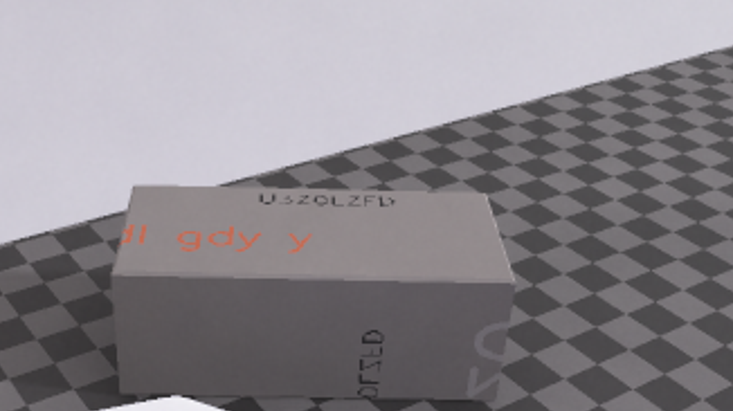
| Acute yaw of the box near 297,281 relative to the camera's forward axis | 84° |
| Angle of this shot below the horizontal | 29° |
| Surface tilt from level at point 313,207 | 0° |
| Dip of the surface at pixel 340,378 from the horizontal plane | 90° |
